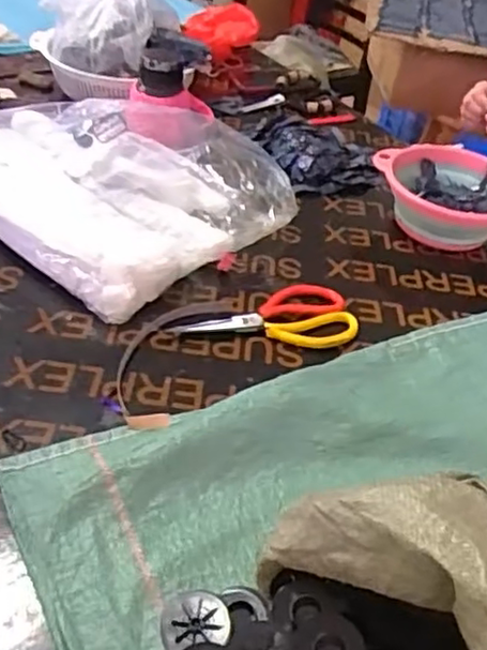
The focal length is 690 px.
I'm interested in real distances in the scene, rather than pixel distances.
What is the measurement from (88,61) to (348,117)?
0.452 m

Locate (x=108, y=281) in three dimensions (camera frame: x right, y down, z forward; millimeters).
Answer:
(-144, -47, 742)

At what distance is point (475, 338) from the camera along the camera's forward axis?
80.6 cm

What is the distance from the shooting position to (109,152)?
2.960ft

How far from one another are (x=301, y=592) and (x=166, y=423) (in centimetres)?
20.2

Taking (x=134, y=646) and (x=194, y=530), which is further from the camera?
(x=194, y=530)

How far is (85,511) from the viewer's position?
567 mm

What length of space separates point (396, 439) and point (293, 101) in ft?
2.550

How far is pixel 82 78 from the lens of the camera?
107.8 centimetres

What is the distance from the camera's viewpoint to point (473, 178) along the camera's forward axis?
98.4 cm

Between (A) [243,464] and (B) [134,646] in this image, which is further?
(A) [243,464]

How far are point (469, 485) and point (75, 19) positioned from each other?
3.107 ft

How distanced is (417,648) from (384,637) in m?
0.023

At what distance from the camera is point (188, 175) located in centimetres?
91.8

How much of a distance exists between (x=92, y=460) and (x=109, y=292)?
20.8 centimetres

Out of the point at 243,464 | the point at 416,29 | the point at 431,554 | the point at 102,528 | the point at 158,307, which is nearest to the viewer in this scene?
the point at 431,554

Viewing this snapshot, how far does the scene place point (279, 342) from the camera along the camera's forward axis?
76.3 centimetres

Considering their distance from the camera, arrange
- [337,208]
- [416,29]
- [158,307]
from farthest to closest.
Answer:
[416,29] > [337,208] > [158,307]

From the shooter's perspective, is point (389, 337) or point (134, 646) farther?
point (389, 337)

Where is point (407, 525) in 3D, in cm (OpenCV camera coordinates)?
(10.4, 12.8, 44.2)

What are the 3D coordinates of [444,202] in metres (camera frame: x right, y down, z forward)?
(0.267, -0.162, 0.921)

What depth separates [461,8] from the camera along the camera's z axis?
1.586 meters

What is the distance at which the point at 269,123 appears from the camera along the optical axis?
43.87 inches
